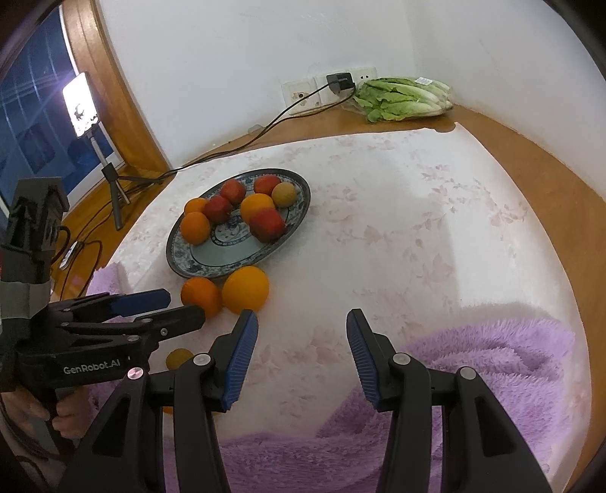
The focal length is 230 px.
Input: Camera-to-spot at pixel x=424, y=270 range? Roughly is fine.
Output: Estimated at 7 inches.
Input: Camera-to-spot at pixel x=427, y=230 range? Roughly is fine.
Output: Estimated at 7 inches.
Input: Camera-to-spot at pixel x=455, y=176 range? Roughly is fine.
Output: Estimated at 9 inches.
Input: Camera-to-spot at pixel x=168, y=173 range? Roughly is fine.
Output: Estimated at 19 inches.
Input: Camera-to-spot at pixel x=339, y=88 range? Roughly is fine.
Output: Estimated at 17 inches.
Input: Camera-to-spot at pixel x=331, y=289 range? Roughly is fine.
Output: Estimated at 7 inches.
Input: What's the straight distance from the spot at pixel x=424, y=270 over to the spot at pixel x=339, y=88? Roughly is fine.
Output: About 19 inches apart.
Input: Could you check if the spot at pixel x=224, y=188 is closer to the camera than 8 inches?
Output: Nope
